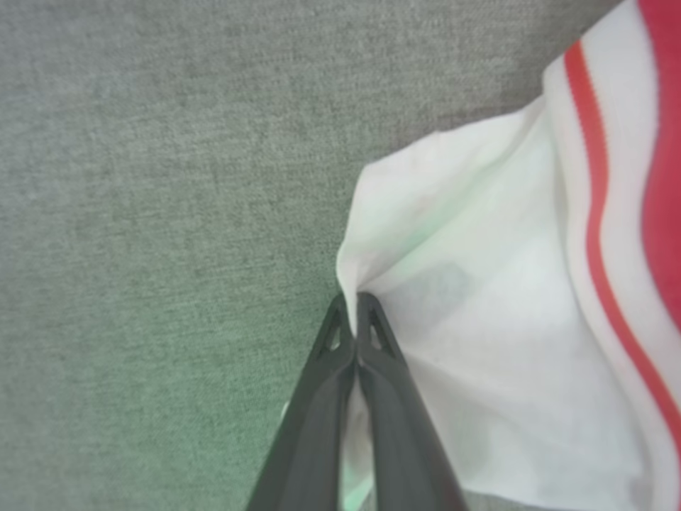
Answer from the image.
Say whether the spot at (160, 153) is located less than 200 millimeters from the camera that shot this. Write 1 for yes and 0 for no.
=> 1
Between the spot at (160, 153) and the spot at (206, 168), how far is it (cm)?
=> 1.2 centimeters
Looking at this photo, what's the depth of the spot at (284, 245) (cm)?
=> 9.2 centimeters
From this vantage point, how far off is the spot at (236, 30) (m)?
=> 0.082 meters
